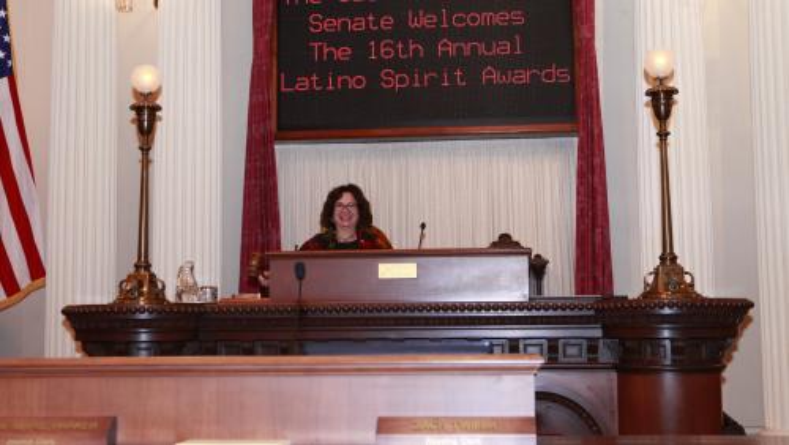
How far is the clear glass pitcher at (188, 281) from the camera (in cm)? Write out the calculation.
Opposite edges: (187, 260), (187, 302)
Actual size ≈ 23.9 cm
Size in the image = 302 - 260 = 42 px
Focal length ≈ 990 px
Distance = focal length · actual size / size in the image = 990 · 23.9 / 42 = 563.4 cm
